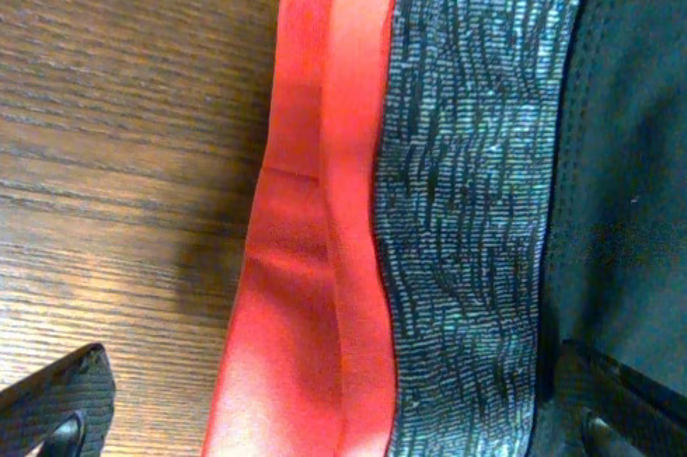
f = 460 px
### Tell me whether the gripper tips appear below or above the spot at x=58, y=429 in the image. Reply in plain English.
The gripper tips appear above the spot at x=58, y=429 in the image.

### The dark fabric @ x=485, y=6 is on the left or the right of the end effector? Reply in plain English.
Right!

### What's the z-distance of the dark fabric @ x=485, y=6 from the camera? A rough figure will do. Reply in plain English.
The camera is 4 inches from the dark fabric @ x=485, y=6.

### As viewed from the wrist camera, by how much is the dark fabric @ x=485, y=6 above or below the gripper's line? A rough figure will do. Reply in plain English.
A correction of 3 inches up.

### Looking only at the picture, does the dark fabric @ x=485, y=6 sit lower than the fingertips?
No.

